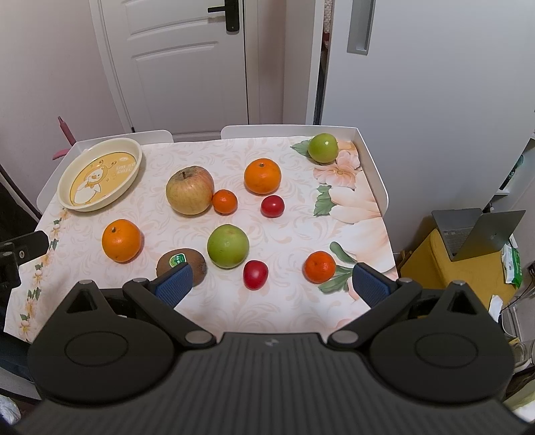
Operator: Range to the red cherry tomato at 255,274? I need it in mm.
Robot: approx. 279 millimetres
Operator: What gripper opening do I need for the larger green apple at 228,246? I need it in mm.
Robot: approx. 53 millimetres
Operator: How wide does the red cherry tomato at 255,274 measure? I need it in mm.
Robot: approx. 29 millimetres
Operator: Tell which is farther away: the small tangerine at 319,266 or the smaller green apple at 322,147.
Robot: the smaller green apple
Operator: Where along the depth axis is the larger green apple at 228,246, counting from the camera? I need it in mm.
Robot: approx. 283 millimetres
